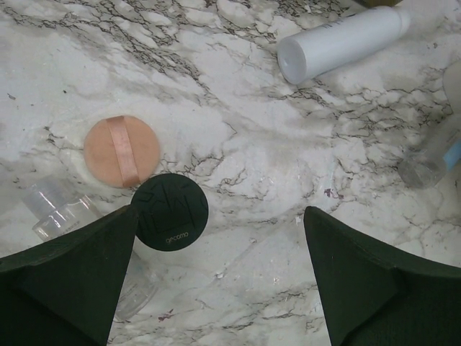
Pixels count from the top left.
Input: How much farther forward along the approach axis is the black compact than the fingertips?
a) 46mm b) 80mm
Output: a) 46mm
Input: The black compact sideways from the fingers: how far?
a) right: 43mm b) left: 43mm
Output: b) left: 43mm
